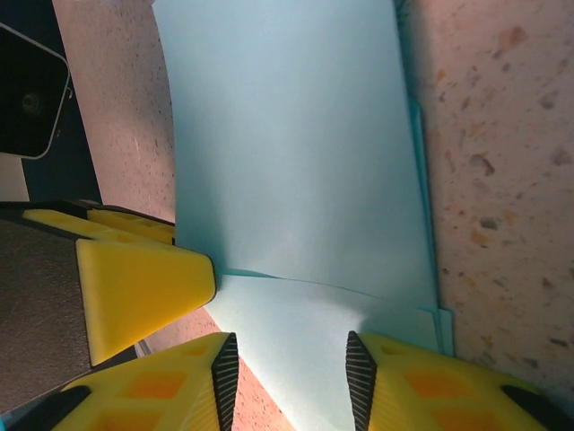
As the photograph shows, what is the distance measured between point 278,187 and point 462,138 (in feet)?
0.171

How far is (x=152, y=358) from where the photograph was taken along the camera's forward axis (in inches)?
2.91

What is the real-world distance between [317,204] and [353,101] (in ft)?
0.090

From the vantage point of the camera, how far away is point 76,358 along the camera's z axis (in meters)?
0.097

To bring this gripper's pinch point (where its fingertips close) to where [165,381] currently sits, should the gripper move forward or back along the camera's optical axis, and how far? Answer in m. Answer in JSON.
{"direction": "back", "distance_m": 0.026}

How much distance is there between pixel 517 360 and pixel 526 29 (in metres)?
0.056

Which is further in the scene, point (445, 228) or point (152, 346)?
point (152, 346)

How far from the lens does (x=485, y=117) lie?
0.058 metres

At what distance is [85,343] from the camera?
0.096m

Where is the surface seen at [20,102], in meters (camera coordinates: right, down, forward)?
(-0.103, -0.045, 0.133)

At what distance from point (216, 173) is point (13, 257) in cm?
6.3

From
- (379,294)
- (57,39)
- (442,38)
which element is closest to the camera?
(442,38)

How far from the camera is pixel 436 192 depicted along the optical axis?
0.069 metres

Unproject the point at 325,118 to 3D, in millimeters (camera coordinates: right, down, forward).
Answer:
(9, -24, 84)

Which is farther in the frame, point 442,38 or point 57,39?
point 57,39

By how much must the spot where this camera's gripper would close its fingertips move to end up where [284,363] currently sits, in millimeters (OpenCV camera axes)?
(-3, 18, 34)

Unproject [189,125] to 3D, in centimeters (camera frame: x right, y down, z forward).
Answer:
(-3.7, -3.5, 13.1)

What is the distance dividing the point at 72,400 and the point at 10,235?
0.060 metres

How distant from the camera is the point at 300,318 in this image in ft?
0.362

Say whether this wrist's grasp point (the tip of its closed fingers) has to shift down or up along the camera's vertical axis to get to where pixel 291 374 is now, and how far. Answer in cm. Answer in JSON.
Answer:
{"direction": "down", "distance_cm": 2.2}

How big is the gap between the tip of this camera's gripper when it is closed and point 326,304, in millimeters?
16

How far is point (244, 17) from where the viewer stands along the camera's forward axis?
3.85 inches

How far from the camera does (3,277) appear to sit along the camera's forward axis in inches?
3.77

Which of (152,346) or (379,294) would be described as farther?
(152,346)

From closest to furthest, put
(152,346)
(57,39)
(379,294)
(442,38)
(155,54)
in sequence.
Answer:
(442,38) → (379,294) → (155,54) → (152,346) → (57,39)

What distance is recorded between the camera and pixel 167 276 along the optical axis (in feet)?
0.357
